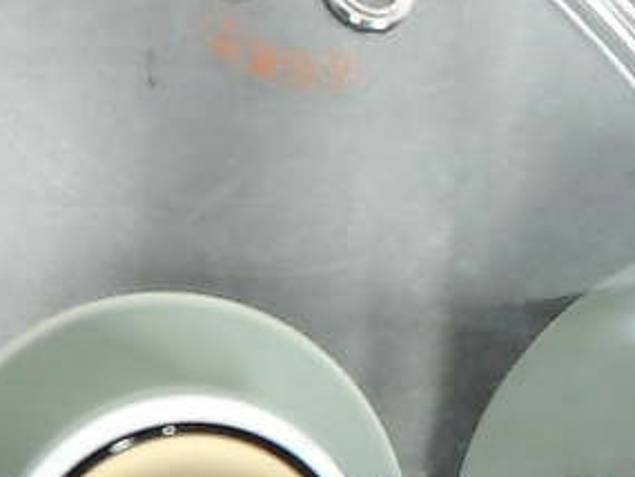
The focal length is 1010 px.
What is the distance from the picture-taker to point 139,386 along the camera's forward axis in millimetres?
114

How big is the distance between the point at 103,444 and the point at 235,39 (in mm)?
324

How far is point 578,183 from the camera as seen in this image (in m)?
0.417

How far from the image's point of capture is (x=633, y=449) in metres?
0.276

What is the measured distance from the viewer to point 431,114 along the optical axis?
416mm

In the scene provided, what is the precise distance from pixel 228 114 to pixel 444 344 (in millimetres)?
124

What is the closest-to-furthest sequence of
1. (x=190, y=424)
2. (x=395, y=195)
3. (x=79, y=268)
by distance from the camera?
1. (x=190, y=424)
2. (x=79, y=268)
3. (x=395, y=195)

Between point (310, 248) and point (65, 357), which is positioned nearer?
point (65, 357)

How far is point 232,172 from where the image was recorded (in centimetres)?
39.8

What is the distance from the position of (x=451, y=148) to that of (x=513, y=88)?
3.5 centimetres

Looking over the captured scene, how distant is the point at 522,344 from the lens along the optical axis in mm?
408

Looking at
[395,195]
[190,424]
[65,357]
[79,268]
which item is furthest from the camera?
[395,195]

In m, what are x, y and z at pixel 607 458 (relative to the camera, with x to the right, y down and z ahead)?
(0.077, 0.059, 0.283)

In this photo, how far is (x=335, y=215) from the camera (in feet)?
1.329

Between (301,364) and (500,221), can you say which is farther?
(500,221)

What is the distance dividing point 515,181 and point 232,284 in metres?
0.121

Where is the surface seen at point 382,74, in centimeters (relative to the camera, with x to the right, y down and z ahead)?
(2.5, -6.6, 41.5)

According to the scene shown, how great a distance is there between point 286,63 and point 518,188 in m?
0.105

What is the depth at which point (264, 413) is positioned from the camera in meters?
0.100

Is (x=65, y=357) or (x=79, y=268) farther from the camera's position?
(x=79, y=268)

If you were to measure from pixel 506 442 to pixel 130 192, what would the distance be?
16.6cm

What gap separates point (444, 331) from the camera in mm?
406

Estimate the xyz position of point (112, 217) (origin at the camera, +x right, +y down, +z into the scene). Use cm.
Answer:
(-7.9, -0.8, 38.6)
